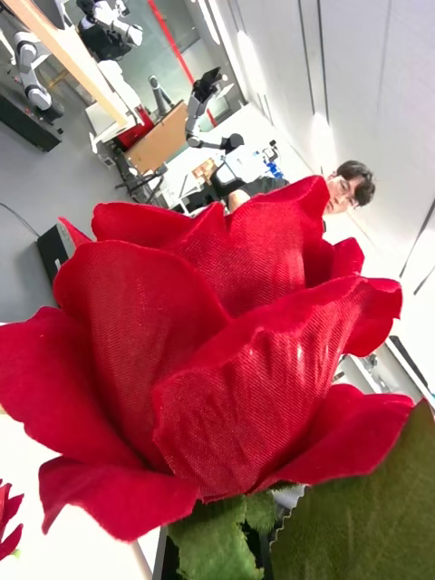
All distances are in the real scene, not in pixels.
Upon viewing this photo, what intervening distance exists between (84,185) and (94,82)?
331.7 centimetres

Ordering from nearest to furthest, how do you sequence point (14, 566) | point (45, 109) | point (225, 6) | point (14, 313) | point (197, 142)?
point (14, 566)
point (14, 313)
point (197, 142)
point (45, 109)
point (225, 6)

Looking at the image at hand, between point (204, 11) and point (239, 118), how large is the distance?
1816 millimetres

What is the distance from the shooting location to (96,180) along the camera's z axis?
13.285 feet

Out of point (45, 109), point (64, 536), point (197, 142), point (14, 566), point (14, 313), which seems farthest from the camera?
point (45, 109)

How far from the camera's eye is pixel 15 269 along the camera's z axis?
191.5cm

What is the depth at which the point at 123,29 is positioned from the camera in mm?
2574

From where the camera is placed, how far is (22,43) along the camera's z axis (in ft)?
9.035

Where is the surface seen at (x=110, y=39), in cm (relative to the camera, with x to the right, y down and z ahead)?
(-81.4, -194.1, 271.4)

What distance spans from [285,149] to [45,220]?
512.3 cm

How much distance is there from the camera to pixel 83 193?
347.4 cm

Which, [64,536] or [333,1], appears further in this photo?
[333,1]

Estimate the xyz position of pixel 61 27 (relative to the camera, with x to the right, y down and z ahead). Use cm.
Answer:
(-25.9, -44.2, 59.0)

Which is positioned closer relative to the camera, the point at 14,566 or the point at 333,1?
the point at 14,566

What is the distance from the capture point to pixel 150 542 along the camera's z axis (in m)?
0.515

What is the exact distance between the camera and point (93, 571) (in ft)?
1.471

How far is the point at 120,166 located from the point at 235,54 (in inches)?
124.72

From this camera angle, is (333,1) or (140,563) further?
(333,1)

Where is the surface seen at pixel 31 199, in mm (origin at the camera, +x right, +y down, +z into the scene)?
(-1306, -642, 2504)

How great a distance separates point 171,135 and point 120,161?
0.989 meters

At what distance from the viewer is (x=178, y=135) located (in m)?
5.617

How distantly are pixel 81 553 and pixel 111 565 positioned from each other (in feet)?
0.182

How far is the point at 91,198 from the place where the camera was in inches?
141.02
